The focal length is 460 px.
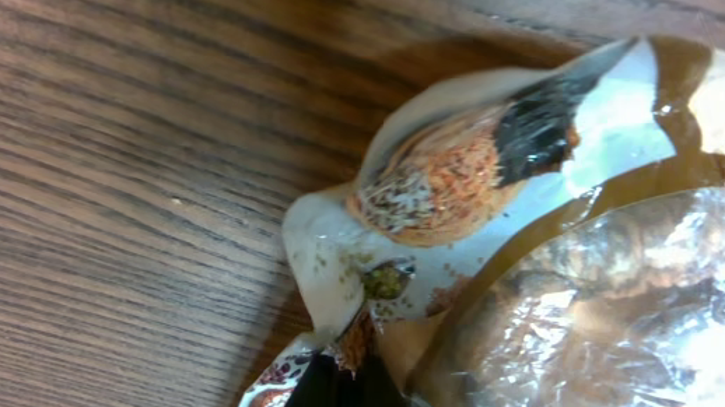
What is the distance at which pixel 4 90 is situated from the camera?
85 mm

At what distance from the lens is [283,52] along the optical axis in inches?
3.24

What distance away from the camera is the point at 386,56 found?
83mm

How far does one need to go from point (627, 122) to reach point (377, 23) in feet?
0.15

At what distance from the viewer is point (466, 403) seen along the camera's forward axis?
0.10m

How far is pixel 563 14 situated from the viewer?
79mm

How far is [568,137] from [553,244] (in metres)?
0.02

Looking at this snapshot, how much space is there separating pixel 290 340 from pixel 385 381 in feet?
0.13

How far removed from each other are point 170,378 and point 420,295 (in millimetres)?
73

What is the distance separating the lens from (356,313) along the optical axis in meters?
0.09

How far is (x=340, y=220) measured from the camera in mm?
90

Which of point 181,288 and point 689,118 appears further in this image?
point 181,288

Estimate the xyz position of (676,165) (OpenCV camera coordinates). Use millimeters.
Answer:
(56, -7, 84)

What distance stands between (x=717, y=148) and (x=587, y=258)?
29 mm

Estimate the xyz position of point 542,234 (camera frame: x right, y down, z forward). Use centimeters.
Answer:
(3.4, 0.6, 8.8)

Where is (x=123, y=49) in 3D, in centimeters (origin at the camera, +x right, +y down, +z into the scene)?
(-4.4, -2.8, 8.2)

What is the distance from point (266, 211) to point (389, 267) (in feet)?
0.09

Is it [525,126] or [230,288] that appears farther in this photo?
[230,288]

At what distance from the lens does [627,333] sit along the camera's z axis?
95 millimetres

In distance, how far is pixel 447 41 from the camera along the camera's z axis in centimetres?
8.1
